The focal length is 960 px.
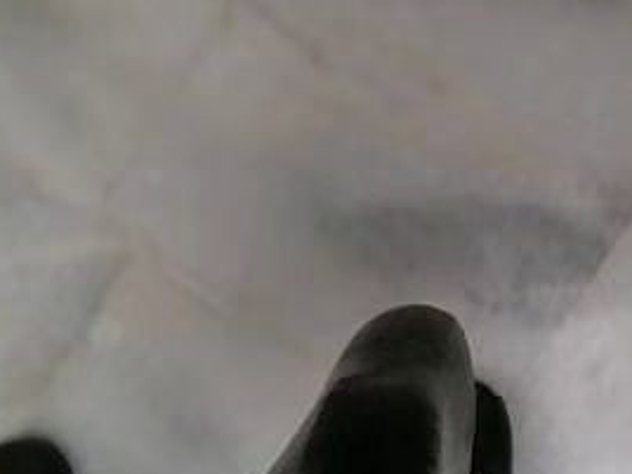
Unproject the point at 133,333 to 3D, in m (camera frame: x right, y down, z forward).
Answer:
(-0.124, 0.068, 0.686)

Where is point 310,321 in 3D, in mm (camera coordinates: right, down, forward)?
(-2, 59, 663)

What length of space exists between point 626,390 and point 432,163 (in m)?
0.20

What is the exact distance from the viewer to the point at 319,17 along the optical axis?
0.69 meters

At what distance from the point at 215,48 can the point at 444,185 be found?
0.19m

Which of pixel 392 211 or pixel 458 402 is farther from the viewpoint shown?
pixel 392 211

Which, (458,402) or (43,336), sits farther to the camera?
(43,336)

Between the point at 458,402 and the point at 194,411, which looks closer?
the point at 458,402

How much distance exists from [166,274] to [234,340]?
68 mm

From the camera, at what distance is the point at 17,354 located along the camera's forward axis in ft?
2.30

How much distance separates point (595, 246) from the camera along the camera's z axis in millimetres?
632

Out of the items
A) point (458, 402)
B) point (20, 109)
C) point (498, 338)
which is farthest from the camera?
point (20, 109)

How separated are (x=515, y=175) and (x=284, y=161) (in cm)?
16.2

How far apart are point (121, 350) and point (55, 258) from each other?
8.2cm

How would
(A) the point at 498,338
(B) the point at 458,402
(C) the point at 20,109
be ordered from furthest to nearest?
(C) the point at 20,109
(A) the point at 498,338
(B) the point at 458,402

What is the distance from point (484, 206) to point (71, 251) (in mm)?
292

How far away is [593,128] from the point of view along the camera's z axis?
64.2cm

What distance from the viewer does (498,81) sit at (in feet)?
2.16

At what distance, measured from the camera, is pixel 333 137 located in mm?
678

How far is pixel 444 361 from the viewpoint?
3.22 inches

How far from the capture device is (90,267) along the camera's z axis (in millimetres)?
699

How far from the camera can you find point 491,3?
0.66m

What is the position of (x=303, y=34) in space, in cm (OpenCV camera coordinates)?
(-0.7, -14.3, 69.0)
